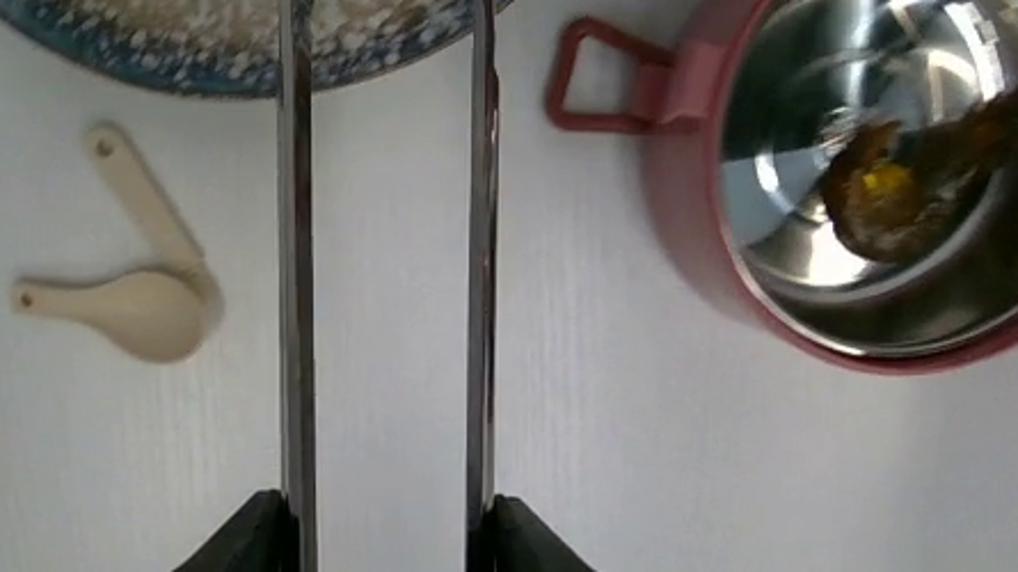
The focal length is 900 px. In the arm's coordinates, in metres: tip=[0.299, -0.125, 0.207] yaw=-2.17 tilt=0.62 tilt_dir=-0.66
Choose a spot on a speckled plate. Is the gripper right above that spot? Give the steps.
Speckled plate: at (161, 1)
Going straight down, the gripper lands at: (380, 327)
Gap right in the picture ≈ -0.073 m
Gap up in the picture ≈ 0.112 m
Picture right, in the arm's axes = (cos(yaw), sin(yaw)) = (cos(-2.17), sin(-2.17)) = (-0.564, -0.826)
Picture up, in the arm's axes = (-sin(yaw), cos(yaw)) = (0.826, -0.564)
Move = gap right * picture right + gap up * picture up = -0.073 * (-0.564, -0.826) + 0.112 * (0.826, -0.564) = (0.134, -0.003) m
Target = tip + move = (0.299, -0.125) + (0.134, -0.003) = (0.433, -0.128) m
Length of the move = sqrt(0.134^2 + (-0.003)^2) = 0.134 m
Lined up (within 0.02 m)? 0.134 >= 0.02, so no
